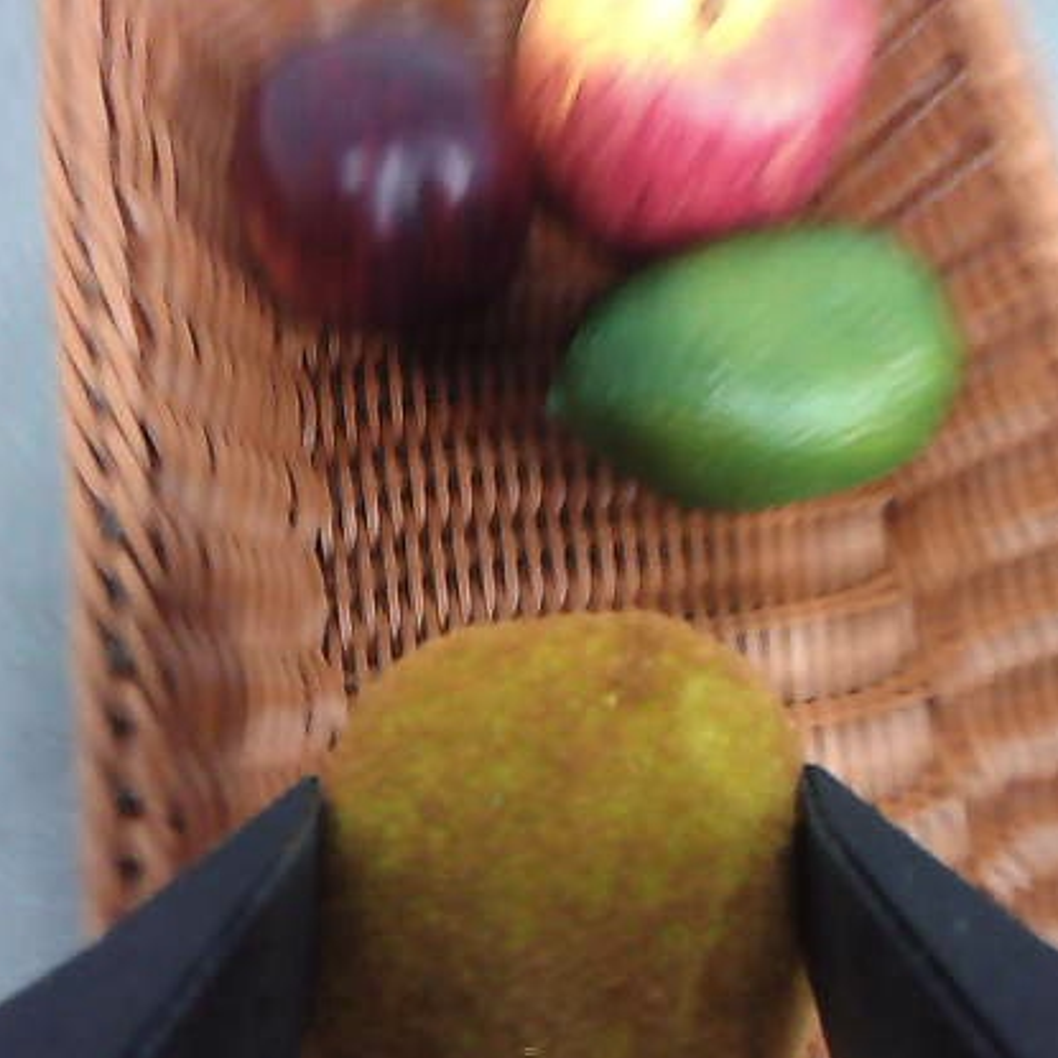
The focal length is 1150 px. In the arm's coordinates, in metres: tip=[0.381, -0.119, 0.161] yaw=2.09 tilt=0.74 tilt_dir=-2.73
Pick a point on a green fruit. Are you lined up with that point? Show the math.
Green fruit: at (763, 368)
Where the gripper would land if it went straight down: (574, 807)
Offset right in the image: about 0.043 m
Offset up in the image: about 0.089 m
Image right, in the arm's axes = (cos(yaw), sin(yaw)) = (cos(2.09), sin(2.09)) = (-0.496, 0.868)
Image up, in the arm's axes = (-sin(yaw), cos(yaw)) = (-0.868, -0.496)
Move = offset right * image right + offset up * image up = 0.043 * (-0.496, 0.868) + 0.089 * (-0.868, -0.496) = (-0.099, -0.007) m
Goal = tip + move = (0.381, -0.119) + (-0.099, -0.007) = (0.282, -0.126) m
Length of the move = sqrt((-0.099)^2 + (-0.007)^2) = 0.099 m
Lined up (within 0.02 m)? 0.099 >= 0.02, so no
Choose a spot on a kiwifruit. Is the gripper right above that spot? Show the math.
Kiwifruit: at (559, 873)
Where the gripper would land if it went straight down: (574, 807)
Offset right in the image: about -0.003 m
Offset up in the image: about -0.009 m
Image right, in the arm's axes = (cos(yaw), sin(yaw)) = (cos(2.09), sin(2.09)) = (-0.496, 0.868)
Image up, in the arm's axes = (-sin(yaw), cos(yaw)) = (-0.868, -0.496)
Move = offset right * image right + offset up * image up = -0.003 * (-0.496, 0.868) + (-0.009) * (-0.868, -0.496) = (0.009, 0.002) m
Goal = tip + move = (0.381, -0.119) + (0.009, 0.002) = (0.390, -0.117) m
Length of the move = sqrt(0.009^2 + 0.002^2) = 0.009 m
Lined up (within 0.02 m)? 0.009 < 0.02, so yes
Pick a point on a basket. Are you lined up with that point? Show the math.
Basket: at (1005, 656)
Where the gripper would land if it went straight down: (574, 807)
Offset right in the image: about 0.098 m
Offset up in the image: about 0.044 m
Image right, in the arm's axes = (cos(yaw), sin(yaw)) = (cos(2.09), sin(2.09)) = (-0.496, 0.868)
Image up, in the arm's axes = (-sin(yaw), cos(yaw)) = (-0.868, -0.496)
Move = offset right * image right + offset up * image up = 0.098 * (-0.496, 0.868) + 0.044 * (-0.868, -0.496) = (-0.087, 0.063) m
Goal = tip + move = (0.381, -0.119) + (-0.087, 0.063) = (0.294, -0.056) m
Length of the move = sqrt((-0.087)^2 + 0.063^2) = 0.107 m
Lined up (within 0.02 m)? 0.107 >= 0.02, so no
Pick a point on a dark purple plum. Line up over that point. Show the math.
Dark purple plum: at (381, 172)
Where the gripper would land if it went straight down: (574, 807)
Offset right in the image: about -0.029 m
Offset up in the image: about 0.121 m
Image right, in the arm's axes = (cos(yaw), sin(yaw)) = (cos(2.09), sin(2.09)) = (-0.496, 0.868)
Image up, in the arm's axes = (-sin(yaw), cos(yaw)) = (-0.868, -0.496)
Move = offset right * image right + offset up * image up = -0.029 * (-0.496, 0.868) + 0.121 * (-0.868, -0.496) = (-0.091, -0.085) m
Goal = tip + move = (0.381, -0.119) + (-0.091, -0.085) = (0.290, -0.204) m
Length of the move = sqrt((-0.091)^2 + (-0.085)^2) = 0.125 m
Lined up before moving (within 0.02 m)? 0.125 >= 0.02, so no
